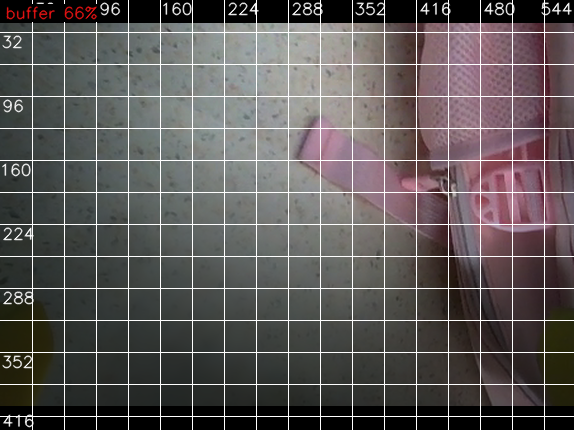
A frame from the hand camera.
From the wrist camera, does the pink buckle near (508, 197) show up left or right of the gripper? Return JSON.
{"estimate": "right"}

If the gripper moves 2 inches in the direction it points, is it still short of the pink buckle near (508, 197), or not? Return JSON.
{"estimate": true}

